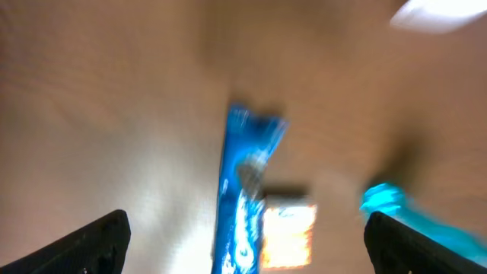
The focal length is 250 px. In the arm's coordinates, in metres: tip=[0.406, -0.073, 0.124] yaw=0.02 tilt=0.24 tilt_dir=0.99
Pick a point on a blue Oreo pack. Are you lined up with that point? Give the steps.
Blue Oreo pack: pixel (254, 133)
Spot straight below the gripper: (224, 136)
Gap right in the image ~ 0.028 m
Gap up in the image ~ 0.002 m
Image right, in the arm's axes = (cos(yaw), sin(yaw)) = (cos(0.02), sin(0.02)) = (1.000, 0.020)
Image up, in the arm's axes = (-sin(yaw), cos(yaw)) = (-0.020, 1.000)
Move = gap right * image right + gap up * image up = 0.028 * (1.000, 0.020) + 0.002 * (-0.020, 1.000) = (0.028, 0.003) m
Target = tip + move = (0.406, -0.073) + (0.028, 0.003) = (0.434, -0.070) m
Distance to move = sqrt(0.028**2 + 0.003**2) = 0.028 m
Lined up (within 0.02 m)? 0.028 >= 0.02, so no
